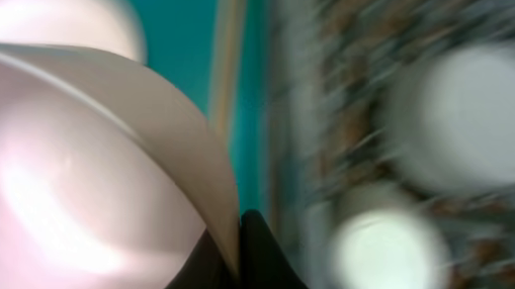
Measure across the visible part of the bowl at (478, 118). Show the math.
Physical size: about 9.8 cm
Opposite edges: (456, 49), (492, 189)
Size in the image = sqrt((492 - 456)^2 + (189 - 49)^2) = 145 px
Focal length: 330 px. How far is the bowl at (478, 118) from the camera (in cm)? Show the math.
Distance = focal length * physical size / size in the image = 330 * 9.8 / 145 = 22.3 cm
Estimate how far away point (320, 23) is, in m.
0.32
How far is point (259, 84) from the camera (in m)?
0.31
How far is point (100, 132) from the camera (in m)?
0.11
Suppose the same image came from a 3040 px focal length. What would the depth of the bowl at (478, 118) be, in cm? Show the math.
Distance = focal length * physical size / size in the image = 3040 * 9.8 / 145 = 205.5 cm
